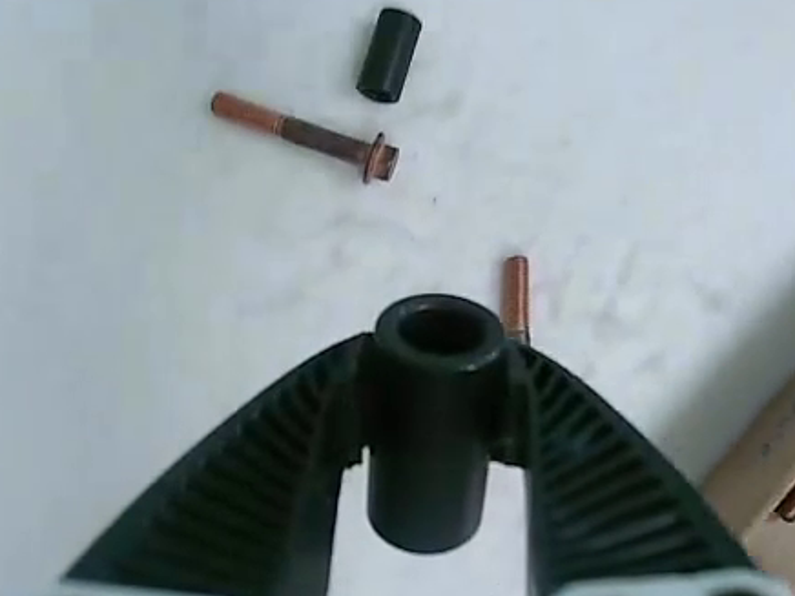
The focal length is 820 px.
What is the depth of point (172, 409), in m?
0.302
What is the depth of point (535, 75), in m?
0.344
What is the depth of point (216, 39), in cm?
33.1
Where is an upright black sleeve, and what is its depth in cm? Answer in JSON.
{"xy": [433, 445], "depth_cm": 12.2}
